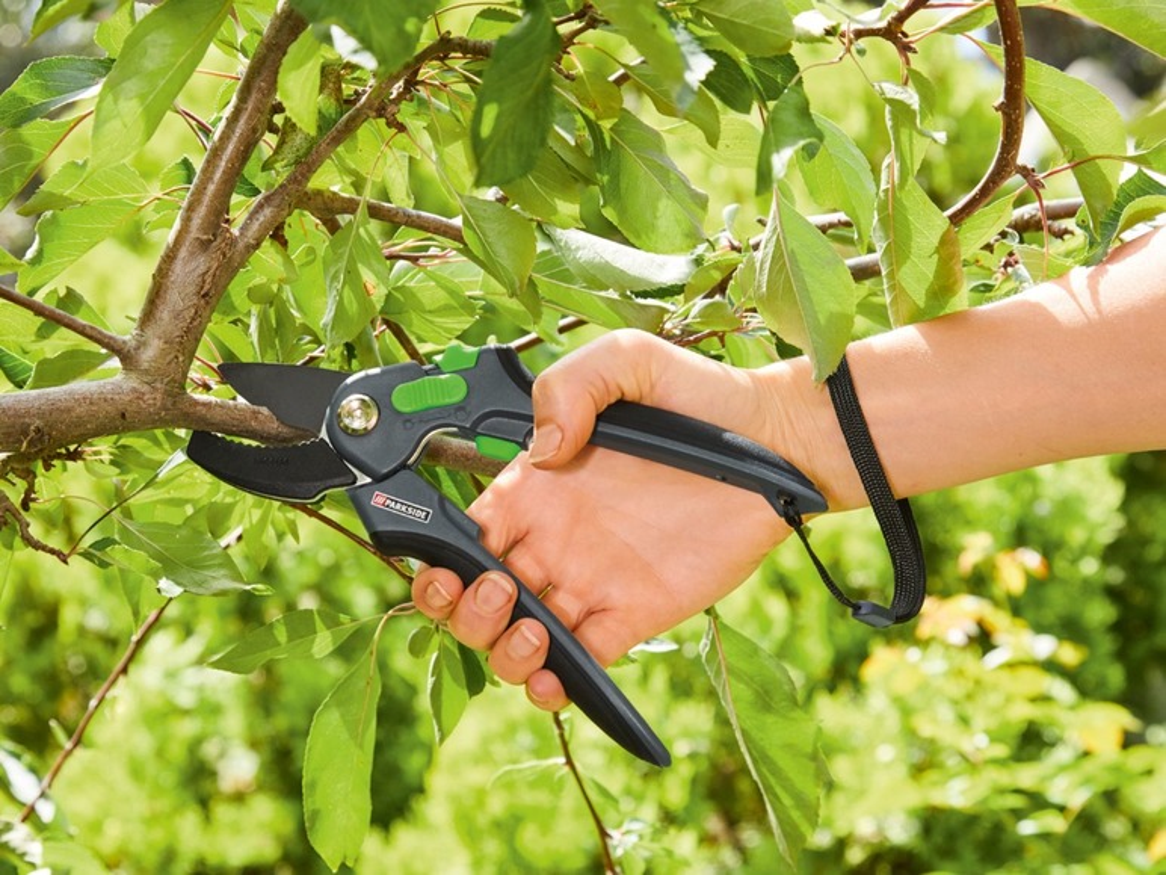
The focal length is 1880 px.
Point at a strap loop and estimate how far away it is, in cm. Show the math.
Location: (882, 510)
Endpoints: (843, 355), (897, 621)
Span in pixels = sqrt((897 - 843)**2 + (621 - 355)**2) = 271 px
Real span ~ 8.8 cm
Depth = focal length * real span / span in pixels = 1880 * 8.8 / 271 = 61.0 cm
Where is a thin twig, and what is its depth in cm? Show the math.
Location: (94, 708)
Endpoints: (20, 822), (166, 599)
Span in pixels = sqrt((166 - 20)**2 + (822 - 599)**2) = 267 px
Real span ~ 10.4 cm
Depth = focal length * real span / span in pixels = 1880 * 10.4 / 267 = 73.2 cm
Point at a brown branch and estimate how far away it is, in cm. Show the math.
Location: (336, 136)
Endpoints: (230, 260), (453, 37)
Span in pixels = sqrt((453 - 230)**2 + (260 - 37)**2) = 315 px
Real span ~ 9.3 cm
Depth = focal length * real span / span in pixels = 1880 * 9.3 / 315 = 55.5 cm
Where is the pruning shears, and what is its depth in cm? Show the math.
Location: (499, 426)
Endpoints: (195, 435), (825, 508)
Span in pixels = sqrt((825 - 195)**2 + (508 - 435)**2) = 634 px
Real span ~ 20.0 cm
Depth = focal length * real span / span in pixels = 1880 * 20.0 / 634 = 59.3 cm
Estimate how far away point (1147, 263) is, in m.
0.60
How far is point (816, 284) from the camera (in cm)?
52.4
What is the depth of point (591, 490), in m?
0.66
